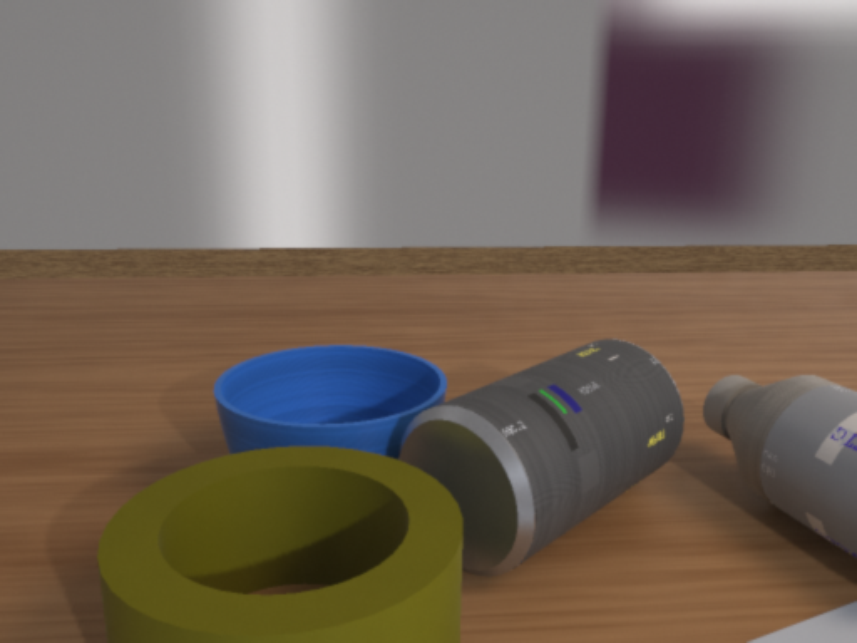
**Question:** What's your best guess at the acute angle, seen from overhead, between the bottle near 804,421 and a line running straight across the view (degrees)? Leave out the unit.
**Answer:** 69

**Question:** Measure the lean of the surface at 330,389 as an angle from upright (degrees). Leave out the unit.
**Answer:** 11

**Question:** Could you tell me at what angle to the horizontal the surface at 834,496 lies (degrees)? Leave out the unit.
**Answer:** 86

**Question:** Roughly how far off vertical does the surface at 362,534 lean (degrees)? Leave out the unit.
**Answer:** 0

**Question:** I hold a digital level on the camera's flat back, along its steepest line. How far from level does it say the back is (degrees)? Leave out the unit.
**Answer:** 74

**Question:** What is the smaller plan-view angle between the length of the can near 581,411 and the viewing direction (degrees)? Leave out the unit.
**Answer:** 42

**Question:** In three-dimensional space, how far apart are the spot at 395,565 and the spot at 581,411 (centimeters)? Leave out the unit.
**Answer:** 11

